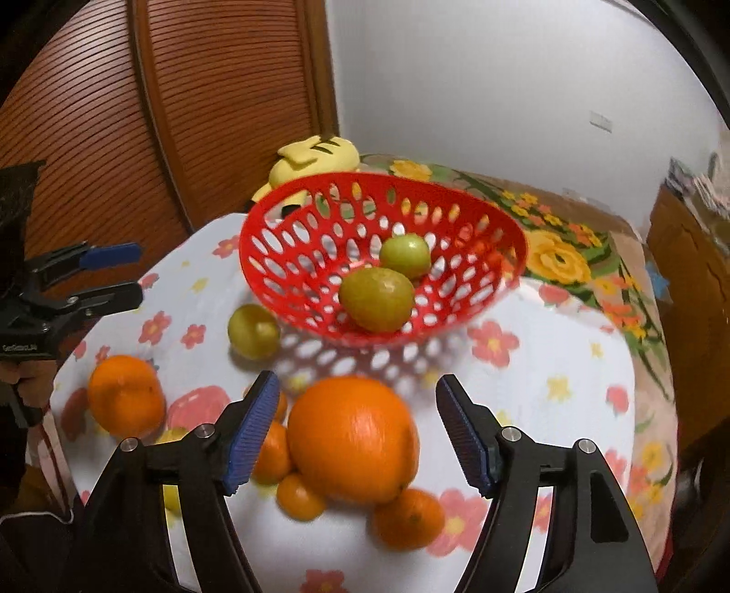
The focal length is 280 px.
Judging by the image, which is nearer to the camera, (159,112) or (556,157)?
(159,112)

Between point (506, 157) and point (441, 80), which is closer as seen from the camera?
point (441, 80)

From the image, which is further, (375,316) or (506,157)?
(506,157)

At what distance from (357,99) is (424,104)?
0.543m

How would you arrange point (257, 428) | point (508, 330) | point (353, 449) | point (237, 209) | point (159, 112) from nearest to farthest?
point (257, 428), point (353, 449), point (508, 330), point (159, 112), point (237, 209)

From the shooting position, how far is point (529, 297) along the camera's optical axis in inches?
19.88

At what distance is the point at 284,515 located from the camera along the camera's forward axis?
0.158m

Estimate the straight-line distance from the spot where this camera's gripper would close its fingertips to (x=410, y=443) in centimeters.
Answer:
5.0

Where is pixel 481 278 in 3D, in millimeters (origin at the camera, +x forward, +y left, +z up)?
(233, -110, 21)

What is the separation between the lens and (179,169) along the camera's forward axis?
2.130 feet

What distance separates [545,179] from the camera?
1493mm

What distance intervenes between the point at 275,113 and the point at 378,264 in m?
0.930

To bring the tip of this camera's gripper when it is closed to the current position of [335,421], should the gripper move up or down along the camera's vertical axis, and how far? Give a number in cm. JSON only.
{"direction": "down", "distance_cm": 2.6}

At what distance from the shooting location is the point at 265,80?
0.752m

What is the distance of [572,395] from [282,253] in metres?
0.319

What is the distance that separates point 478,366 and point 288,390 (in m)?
0.172

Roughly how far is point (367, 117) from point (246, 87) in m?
1.409

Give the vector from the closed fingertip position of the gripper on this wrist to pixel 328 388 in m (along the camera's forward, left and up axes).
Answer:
(0.030, 0.018, -0.014)

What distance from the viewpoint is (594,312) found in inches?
13.54

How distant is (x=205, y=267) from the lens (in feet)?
1.192

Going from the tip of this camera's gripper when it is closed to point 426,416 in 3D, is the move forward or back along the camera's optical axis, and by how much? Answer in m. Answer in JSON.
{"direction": "forward", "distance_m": 0.080}

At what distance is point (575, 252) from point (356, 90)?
1.889 meters

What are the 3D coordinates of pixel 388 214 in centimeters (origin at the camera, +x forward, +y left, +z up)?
(32.4, -3.6, 10.5)

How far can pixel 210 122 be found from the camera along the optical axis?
0.665m

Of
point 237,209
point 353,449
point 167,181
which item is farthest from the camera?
point 237,209

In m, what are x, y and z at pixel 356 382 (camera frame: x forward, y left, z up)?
(0.160, 0.001, -0.047)

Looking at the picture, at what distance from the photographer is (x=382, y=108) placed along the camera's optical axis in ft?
5.695
